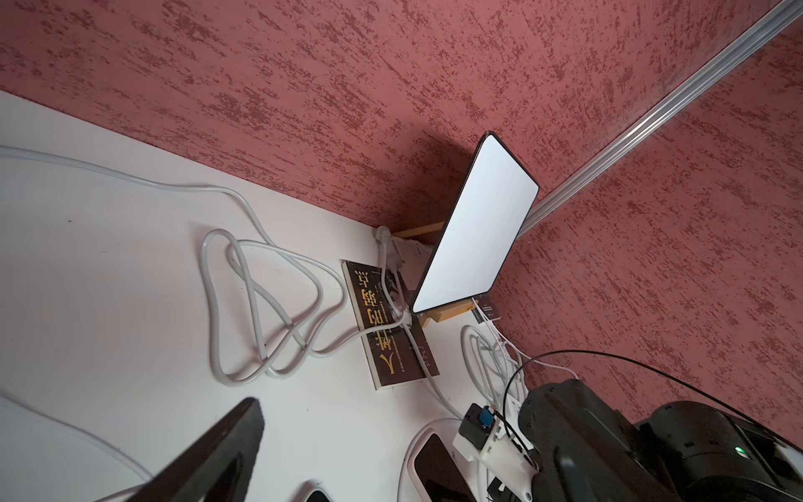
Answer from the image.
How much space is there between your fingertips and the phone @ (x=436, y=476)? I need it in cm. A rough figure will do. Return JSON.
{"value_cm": 36}

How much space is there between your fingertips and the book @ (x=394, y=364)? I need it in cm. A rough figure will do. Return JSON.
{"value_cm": 36}

